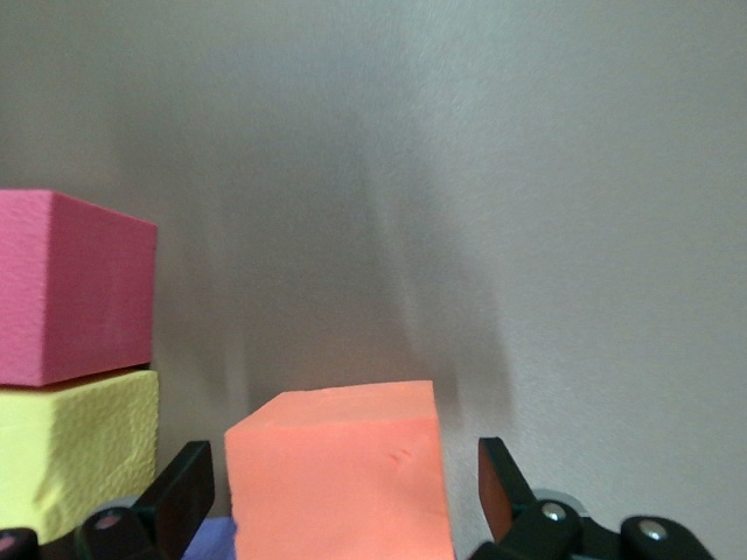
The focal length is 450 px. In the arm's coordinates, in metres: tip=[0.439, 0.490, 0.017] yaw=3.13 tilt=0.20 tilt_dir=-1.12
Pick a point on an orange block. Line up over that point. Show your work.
Orange block: at (339, 474)
Spot straight below the gripper: (346, 446)
Error right in the picture ~ 0.005 m
Error up in the picture ~ 0.007 m (as if seen from straight overhead; perspective puts the point's pixel below the landing spot)
Picture right, in the arm's axes = (cos(yaw), sin(yaw)) = (cos(3.13), sin(3.13)) = (-1.000, 0.012)
Picture up, in the arm's axes = (-sin(yaw), cos(yaw)) = (-0.012, -1.000)
Move = error right * picture right + error up * picture up = 0.005 * (-1.000, 0.012) + 0.007 * (-0.012, -1.000) = (-0.005, -0.007) m
Goal = tip + move = (0.439, 0.490) + (-0.005, -0.007) = (0.434, 0.483) m
Length of the move = sqrt((-0.005)**2 + (-0.007)**2) = 0.009 m
Lined up already (within 0.02 m)? 0.009 < 0.02, so yes
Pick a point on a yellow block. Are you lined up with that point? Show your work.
Yellow block: at (70, 449)
Spot straight below the gripper: (346, 446)
Error right in the picture ~ -0.085 m
Error up in the picture ~ 0.006 m
Picture right, in the arm's axes = (cos(yaw), sin(yaw)) = (cos(3.13), sin(3.13)) = (-1.000, 0.012)
Picture up, in the arm's axes = (-sin(yaw), cos(yaw)) = (-0.012, -1.000)
Move = error right * picture right + error up * picture up = -0.085 * (-1.000, 0.012) + 0.006 * (-0.012, -1.000) = (0.085, -0.007) m
Goal = tip + move = (0.439, 0.490) + (0.085, -0.007) = (0.524, 0.483) m
Length of the move = sqrt(0.085**2 + (-0.007)**2) = 0.085 m
Lined up (within 0.02 m)? 0.085 >= 0.02, so no
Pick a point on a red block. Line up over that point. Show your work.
Red block: at (70, 286)
Spot straight below the gripper: (346, 446)
Error right in the picture ~ -0.086 m
Error up in the picture ~ 0.059 m
Picture right, in the arm's axes = (cos(yaw), sin(yaw)) = (cos(3.13), sin(3.13)) = (-1.000, 0.012)
Picture up, in the arm's axes = (-sin(yaw), cos(yaw)) = (-0.012, -1.000)
Move = error right * picture right + error up * picture up = -0.086 * (-1.000, 0.012) + 0.059 * (-0.012, -1.000) = (0.085, -0.060) m
Goal = tip + move = (0.439, 0.490) + (0.085, -0.060) = (0.524, 0.430) m
Length of the move = sqrt(0.085**2 + (-0.060)**2) = 0.104 m
Lined up already (within 0.02 m)? 0.104 >= 0.02, so no
